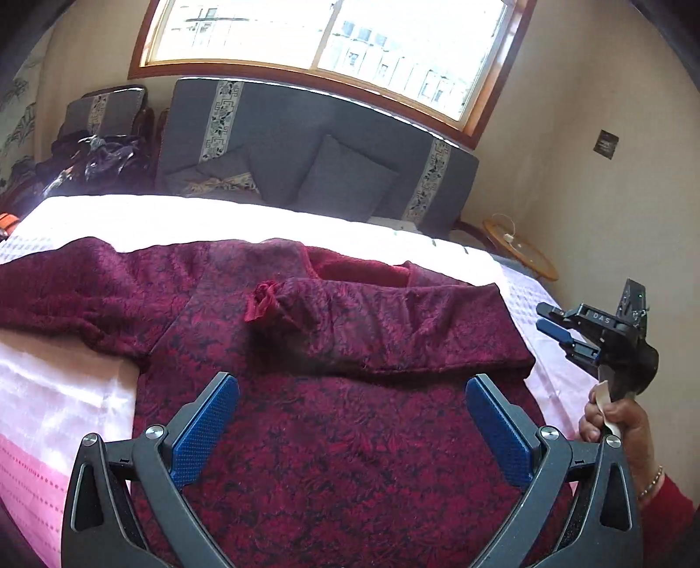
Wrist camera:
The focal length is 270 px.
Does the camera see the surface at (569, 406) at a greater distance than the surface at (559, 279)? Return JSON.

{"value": false}

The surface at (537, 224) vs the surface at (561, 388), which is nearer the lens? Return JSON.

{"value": "surface at (561, 388)"}

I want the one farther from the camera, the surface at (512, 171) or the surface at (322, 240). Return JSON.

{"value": "surface at (512, 171)"}

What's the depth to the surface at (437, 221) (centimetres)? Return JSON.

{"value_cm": 134}

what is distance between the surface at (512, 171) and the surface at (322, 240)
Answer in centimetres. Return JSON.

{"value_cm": 164}

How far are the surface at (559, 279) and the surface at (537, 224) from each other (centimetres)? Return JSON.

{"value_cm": 43}

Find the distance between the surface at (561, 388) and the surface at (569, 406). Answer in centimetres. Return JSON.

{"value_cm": 4}

